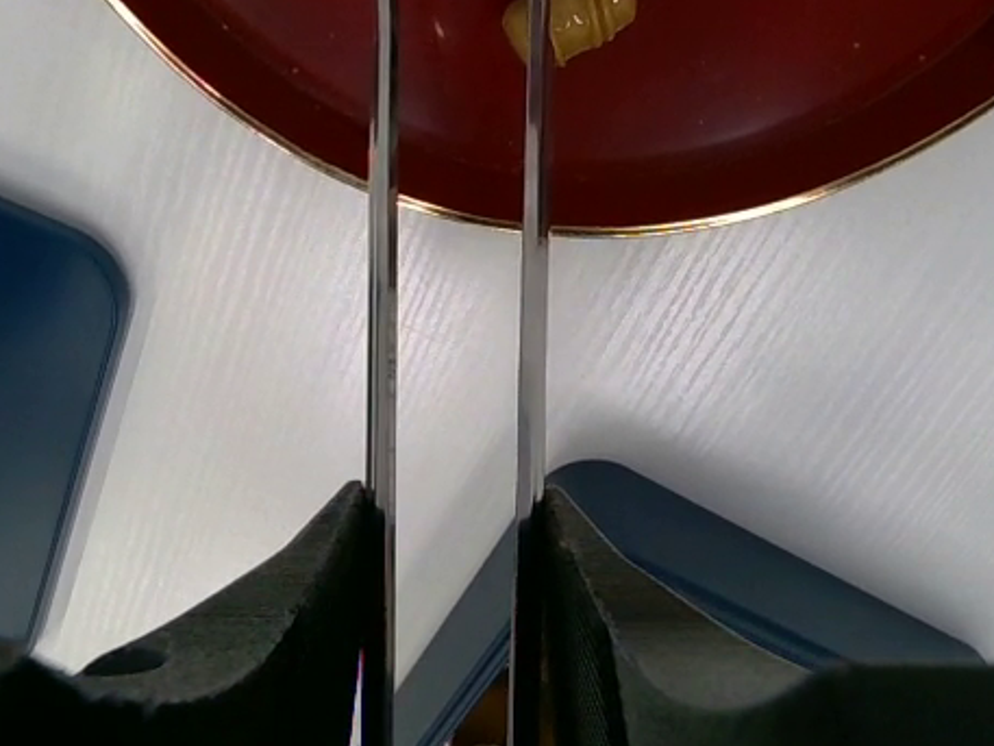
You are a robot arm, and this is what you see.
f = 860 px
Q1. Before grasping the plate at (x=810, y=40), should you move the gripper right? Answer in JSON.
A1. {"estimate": true}

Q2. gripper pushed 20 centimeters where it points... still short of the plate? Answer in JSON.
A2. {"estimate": false}

